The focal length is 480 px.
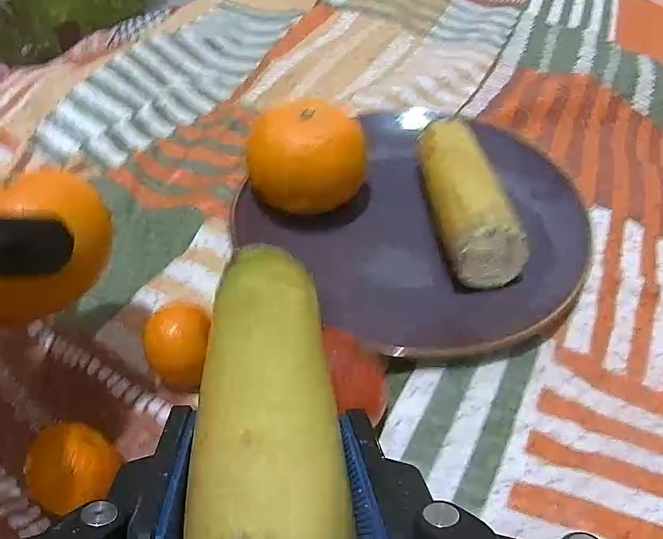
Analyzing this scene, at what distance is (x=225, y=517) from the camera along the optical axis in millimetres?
77

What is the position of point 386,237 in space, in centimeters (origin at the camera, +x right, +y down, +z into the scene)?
(2.9, -1.7, 25.7)

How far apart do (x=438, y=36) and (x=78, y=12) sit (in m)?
1.301

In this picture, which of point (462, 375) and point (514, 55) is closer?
point (462, 375)

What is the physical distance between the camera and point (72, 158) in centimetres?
30.7

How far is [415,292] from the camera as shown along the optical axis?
0.228m

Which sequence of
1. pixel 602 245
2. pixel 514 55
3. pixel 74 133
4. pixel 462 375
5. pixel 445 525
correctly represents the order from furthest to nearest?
1. pixel 514 55
2. pixel 74 133
3. pixel 602 245
4. pixel 462 375
5. pixel 445 525

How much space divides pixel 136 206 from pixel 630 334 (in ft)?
0.972

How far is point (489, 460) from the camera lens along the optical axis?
0.163 metres

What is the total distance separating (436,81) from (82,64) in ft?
1.053

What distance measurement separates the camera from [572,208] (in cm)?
24.2

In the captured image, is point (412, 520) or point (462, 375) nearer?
point (412, 520)

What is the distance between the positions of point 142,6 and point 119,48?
4.480 ft

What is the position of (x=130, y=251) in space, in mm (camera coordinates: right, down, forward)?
(-113, -11, 259)

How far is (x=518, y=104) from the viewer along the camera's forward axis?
337mm

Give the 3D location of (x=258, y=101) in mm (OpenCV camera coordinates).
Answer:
(-53, -131, 360)

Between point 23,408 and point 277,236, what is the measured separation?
154 millimetres

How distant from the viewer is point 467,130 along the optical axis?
0.273m

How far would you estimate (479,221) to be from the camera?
21.1 cm

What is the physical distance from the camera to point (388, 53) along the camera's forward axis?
0.413 metres

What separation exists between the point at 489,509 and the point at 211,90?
0.379 metres

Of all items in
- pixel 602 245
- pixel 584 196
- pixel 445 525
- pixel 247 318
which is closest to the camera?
pixel 445 525

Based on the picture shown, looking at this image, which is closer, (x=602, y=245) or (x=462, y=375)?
(x=462, y=375)
